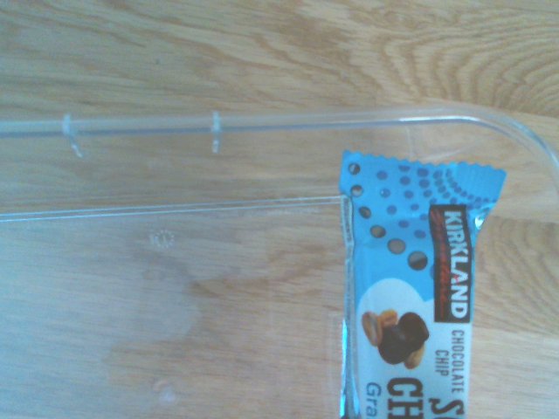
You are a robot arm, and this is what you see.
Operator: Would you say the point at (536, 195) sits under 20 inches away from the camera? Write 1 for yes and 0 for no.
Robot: 1
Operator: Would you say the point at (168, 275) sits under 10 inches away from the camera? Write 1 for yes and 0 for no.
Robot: 1
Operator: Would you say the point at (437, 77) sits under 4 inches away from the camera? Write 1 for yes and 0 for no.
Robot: 0
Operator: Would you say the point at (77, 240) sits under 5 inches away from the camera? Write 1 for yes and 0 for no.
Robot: 0
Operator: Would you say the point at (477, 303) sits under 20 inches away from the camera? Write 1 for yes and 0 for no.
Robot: 1
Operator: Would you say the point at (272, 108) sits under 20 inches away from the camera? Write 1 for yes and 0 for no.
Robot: 1
